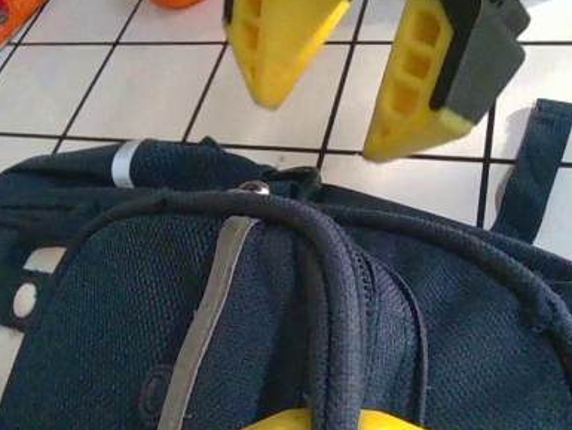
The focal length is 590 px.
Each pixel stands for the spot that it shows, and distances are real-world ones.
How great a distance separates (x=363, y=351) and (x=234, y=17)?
184 mm

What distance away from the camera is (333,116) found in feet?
1.269

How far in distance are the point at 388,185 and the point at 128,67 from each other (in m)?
0.241

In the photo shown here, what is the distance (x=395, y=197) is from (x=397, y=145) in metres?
0.135

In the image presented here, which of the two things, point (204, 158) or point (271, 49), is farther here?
point (204, 158)

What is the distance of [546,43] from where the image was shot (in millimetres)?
378

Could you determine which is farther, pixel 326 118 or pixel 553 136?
pixel 326 118

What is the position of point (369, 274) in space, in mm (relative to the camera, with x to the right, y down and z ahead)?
(15, 11, 106)

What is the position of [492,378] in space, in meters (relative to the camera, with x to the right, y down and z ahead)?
(0.036, 0.029, 0.101)

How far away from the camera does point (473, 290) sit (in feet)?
0.373

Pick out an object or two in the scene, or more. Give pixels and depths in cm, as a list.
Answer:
- student bag [465, 365]: 10.3 cm

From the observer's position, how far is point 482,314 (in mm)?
109

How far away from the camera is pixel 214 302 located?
11.8 centimetres

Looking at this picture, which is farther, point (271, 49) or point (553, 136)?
point (553, 136)

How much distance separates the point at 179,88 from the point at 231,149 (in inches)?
3.19

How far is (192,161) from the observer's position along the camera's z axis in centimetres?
28.9

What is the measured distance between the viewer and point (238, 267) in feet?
0.386

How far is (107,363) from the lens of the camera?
136mm
